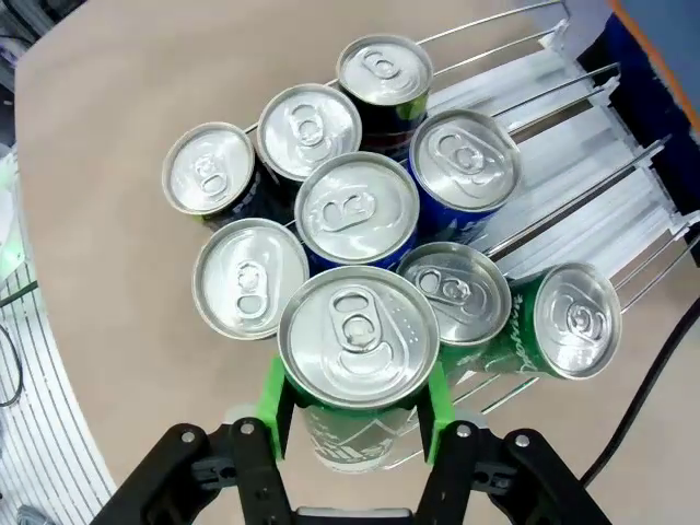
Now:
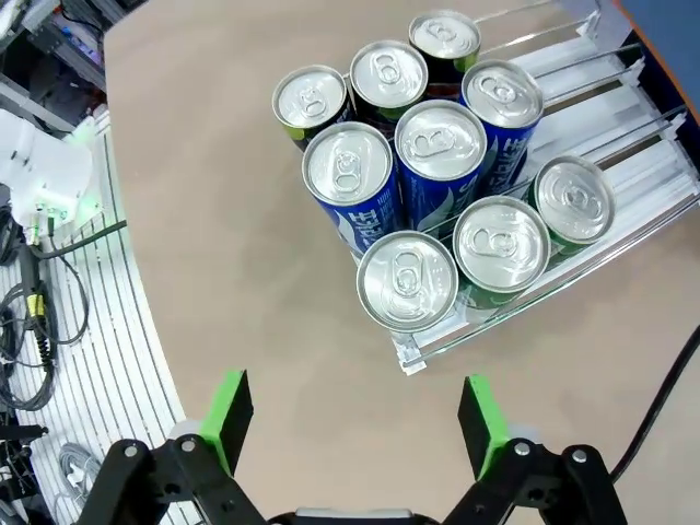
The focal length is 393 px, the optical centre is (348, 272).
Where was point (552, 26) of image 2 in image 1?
[514, 39]
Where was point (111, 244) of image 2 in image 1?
[35, 298]
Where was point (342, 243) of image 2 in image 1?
hidden
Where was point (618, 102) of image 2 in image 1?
[586, 127]
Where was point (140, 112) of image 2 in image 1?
[47, 157]
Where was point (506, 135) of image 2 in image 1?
[468, 218]
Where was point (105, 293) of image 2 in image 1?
[36, 352]
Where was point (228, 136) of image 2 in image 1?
[136, 188]
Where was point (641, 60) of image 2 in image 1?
[616, 78]
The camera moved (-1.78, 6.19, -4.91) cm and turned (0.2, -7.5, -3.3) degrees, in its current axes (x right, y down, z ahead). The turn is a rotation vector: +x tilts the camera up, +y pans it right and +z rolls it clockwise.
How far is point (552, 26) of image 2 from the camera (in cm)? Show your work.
Same point in image 1: (514, 39)
Lens distortion: too large to triangulate
Depth by eye: about 35.6 cm
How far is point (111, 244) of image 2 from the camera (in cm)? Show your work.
Same point in image 1: (35, 298)
Lens distortion: too large to triangulate
Depth by eye: about 56.4 cm
